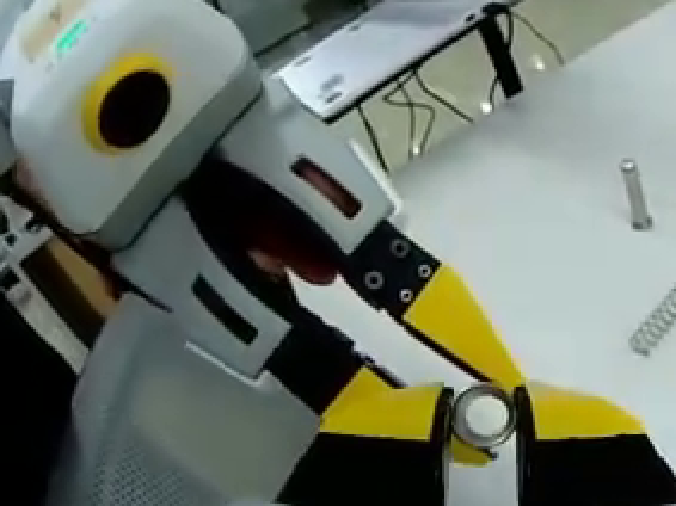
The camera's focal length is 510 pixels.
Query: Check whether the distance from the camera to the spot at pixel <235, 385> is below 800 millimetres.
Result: yes
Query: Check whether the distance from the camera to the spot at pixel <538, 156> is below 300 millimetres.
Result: no
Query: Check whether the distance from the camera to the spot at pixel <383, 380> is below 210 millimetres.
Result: yes
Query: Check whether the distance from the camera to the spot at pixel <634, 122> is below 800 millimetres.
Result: yes
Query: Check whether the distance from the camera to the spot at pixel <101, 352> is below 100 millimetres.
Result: no
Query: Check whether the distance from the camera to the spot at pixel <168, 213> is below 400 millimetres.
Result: yes
